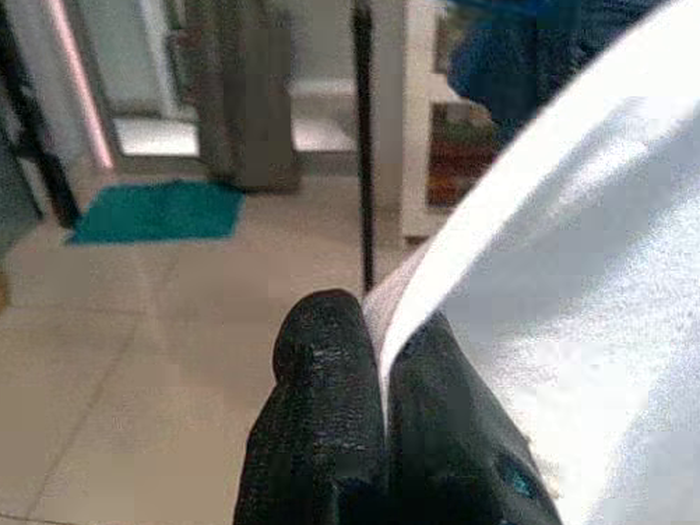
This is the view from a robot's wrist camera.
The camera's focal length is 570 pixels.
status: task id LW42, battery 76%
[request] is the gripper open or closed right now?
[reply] closed
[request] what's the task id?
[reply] the task id is LW42.
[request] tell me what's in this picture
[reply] a black gripper is pinching a piece of white fabric in a room with a pale tiled floor and a doorway in the background.
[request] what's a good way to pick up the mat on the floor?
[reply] pinch it by an edge
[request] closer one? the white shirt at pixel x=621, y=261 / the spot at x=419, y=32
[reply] white shirt at pixel x=621, y=261
